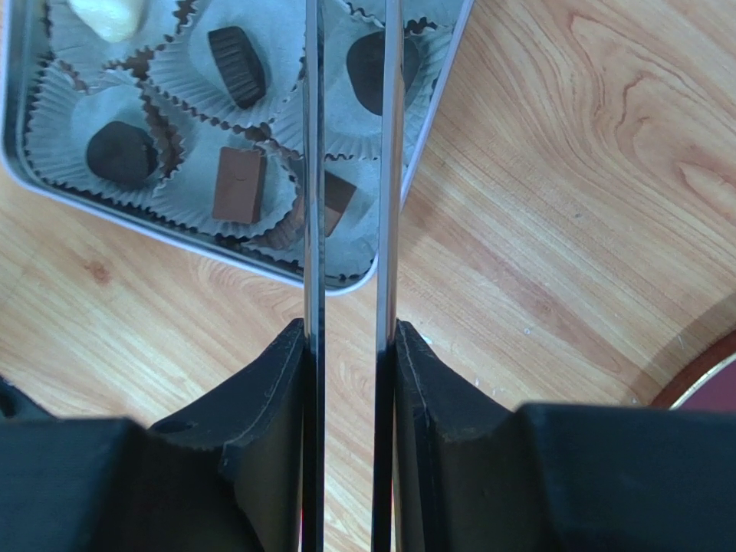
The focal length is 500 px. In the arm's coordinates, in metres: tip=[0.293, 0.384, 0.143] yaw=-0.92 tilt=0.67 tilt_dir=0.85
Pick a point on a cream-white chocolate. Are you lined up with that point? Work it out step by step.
Cream-white chocolate: at (120, 25)
Going straight down, the gripper lands at: (372, 277)
Gap right in the picture ≈ -0.120 m
Gap up in the picture ≈ 0.113 m
Picture right, in the arm's axes = (cos(yaw), sin(yaw)) = (cos(-0.92), sin(-0.92)) = (0.606, -0.796)
Picture up, in the arm's axes = (-sin(yaw), cos(yaw)) = (0.796, 0.606)
Move = gap right × picture right + gap up × picture up = -0.120 × (0.606, -0.796) + 0.113 × (0.796, 0.606) = (0.017, 0.164) m
New position = tip + move = (0.293, 0.384) + (0.017, 0.164) = (0.310, 0.548) m
Distance to move = √(0.017² + 0.164²) = 0.165 m
Lined up (within 0.02 m)? 0.165 ≥ 0.02, so no
